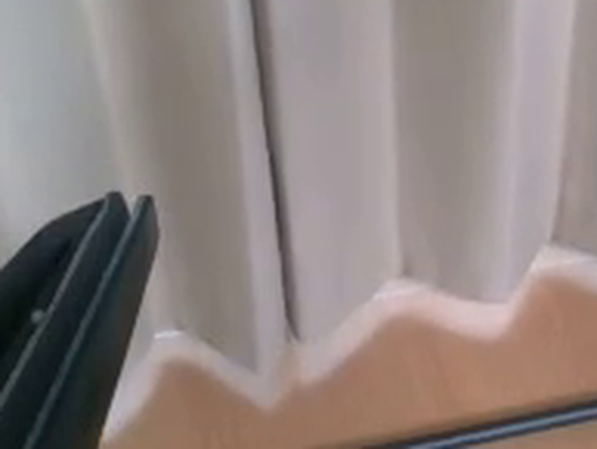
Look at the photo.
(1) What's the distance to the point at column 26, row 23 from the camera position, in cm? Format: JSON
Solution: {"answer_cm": 77.6}
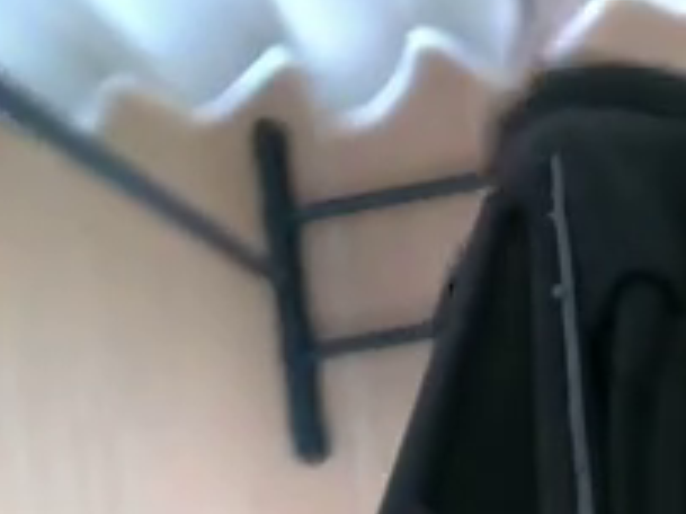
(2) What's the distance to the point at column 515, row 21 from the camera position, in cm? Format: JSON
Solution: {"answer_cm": 115.3}
